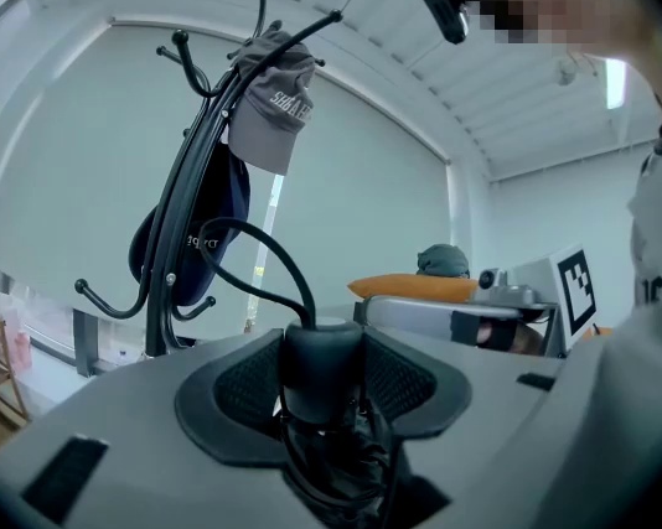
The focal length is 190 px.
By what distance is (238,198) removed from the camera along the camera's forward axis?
10.07 inches

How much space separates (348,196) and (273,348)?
42.94 inches

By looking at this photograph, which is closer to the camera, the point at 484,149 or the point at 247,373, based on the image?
the point at 247,373

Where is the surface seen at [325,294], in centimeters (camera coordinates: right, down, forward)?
(-2.9, 15.8, 98.8)

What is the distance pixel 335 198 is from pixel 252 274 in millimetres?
608

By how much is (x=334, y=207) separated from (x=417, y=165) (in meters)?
1.04

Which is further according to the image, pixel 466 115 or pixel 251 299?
pixel 466 115

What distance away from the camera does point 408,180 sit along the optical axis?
136.7 cm

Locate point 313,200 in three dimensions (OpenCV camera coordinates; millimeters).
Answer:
(-95, -344, 952)

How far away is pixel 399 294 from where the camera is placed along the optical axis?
642 millimetres

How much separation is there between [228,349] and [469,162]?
8.599 ft

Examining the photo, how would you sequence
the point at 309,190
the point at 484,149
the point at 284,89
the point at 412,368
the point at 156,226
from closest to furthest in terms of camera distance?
the point at 412,368 < the point at 156,226 < the point at 284,89 < the point at 309,190 < the point at 484,149

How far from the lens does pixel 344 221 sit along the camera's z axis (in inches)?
41.30

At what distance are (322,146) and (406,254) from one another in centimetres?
93.4

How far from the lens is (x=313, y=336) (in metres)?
0.09

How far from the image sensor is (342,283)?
104.5 cm

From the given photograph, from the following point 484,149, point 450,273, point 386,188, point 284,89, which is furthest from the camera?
point 484,149

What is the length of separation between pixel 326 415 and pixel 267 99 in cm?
35.7

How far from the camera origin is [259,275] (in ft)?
2.71

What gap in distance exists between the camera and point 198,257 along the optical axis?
254 mm

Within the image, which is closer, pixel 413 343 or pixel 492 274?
pixel 413 343

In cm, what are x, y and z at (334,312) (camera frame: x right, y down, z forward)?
(1.7, 26.5, 101.6)

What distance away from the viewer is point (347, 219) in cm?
106.3
